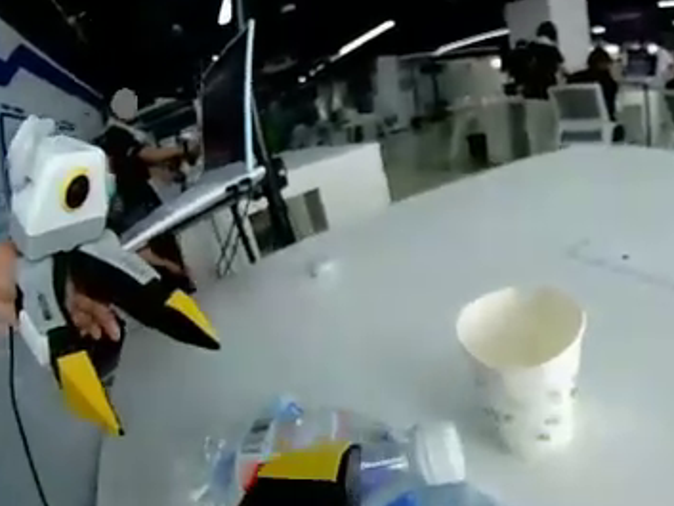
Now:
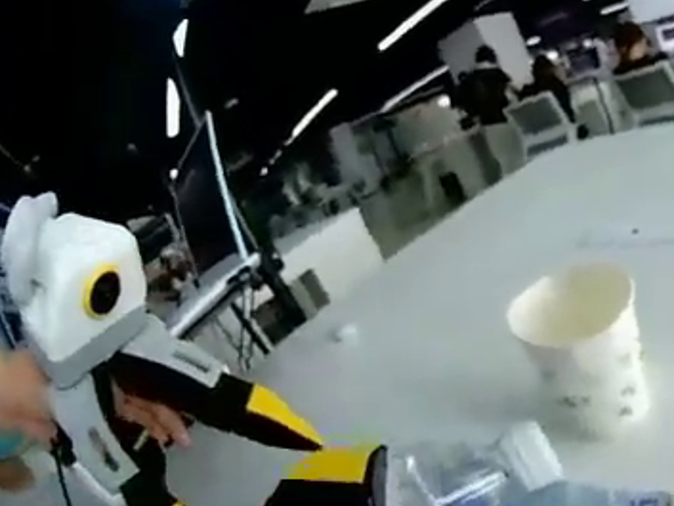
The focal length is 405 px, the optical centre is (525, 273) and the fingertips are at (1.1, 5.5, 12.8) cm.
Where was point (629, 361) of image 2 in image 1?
[558, 397]
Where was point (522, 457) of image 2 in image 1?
[428, 456]
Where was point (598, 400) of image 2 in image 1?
[520, 421]
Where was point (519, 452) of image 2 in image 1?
[427, 450]
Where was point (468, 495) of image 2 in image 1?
[371, 469]
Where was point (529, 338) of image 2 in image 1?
[470, 348]
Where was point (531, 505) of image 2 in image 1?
[430, 495]
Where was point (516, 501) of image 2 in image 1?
[415, 488]
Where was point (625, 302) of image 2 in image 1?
[571, 341]
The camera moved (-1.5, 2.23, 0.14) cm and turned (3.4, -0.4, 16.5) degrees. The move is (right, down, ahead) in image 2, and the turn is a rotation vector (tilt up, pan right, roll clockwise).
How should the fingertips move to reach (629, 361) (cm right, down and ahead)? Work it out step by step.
Match in image 1: (558, 397)
Lens distortion: small
Without the rotation = (558, 397) rotated by (-3.4, 0.4, -16.5) degrees = (600, 408)
Parallax in y = 408 − 361 = 47 px
Pixels from centre = 408 − 273 = 135 px
Depth = (focal length × move down − pixels from centre × move ahead) ÷ parallax = (405 × 2.23 − 135 × 0.14) ÷ 47 = (903.15 − 18.9) ÷ 47 = 884.25 ÷ 47 = 18.8 cm
Right of the camera ≈ 5.0 cm
Down from the camera ≈ 4.3 cm
From the fingertips = (right, down, depth) − fingertips = (5.0, 4.3, 18.8) − (1.1, 5.5, 12.8) = (3.9, -1.2, 6.0) cm
Is that point where the fingertips would close? no
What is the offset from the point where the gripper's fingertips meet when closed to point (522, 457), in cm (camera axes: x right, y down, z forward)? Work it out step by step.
Match in image 1: (428, 456)
Lens distortion: too large to triangulate
Depth ≈ 16.3 cm
Right of the camera ≈ -0.2 cm
Down from the camera ≈ 8.0 cm
From the fingertips = (right, down, depth) − fingertips = (-0.2, 8.0, 16.3) − (1.1, 5.5, 12.8) = (-1.3, 2.5, 3.5) cm
Is that point where the fingertips would close? no
